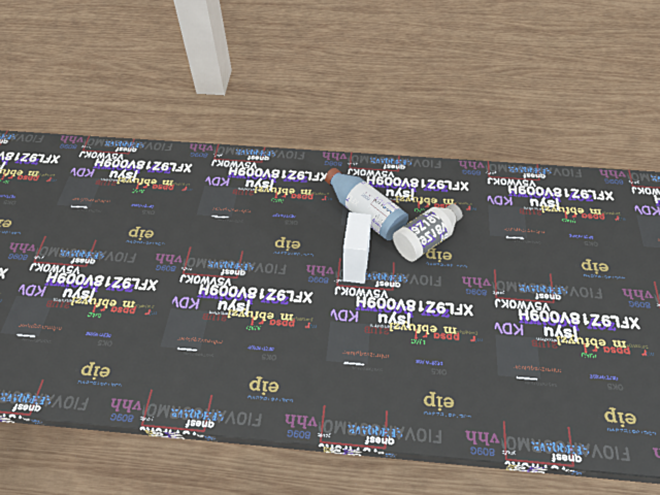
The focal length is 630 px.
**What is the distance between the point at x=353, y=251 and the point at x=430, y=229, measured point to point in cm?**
15.0 cm.

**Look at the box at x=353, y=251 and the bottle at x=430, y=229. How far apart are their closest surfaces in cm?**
4.1 cm.

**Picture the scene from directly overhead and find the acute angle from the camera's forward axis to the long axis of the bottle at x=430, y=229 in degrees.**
53 degrees.

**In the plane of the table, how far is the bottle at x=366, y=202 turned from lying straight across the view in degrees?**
46 degrees.

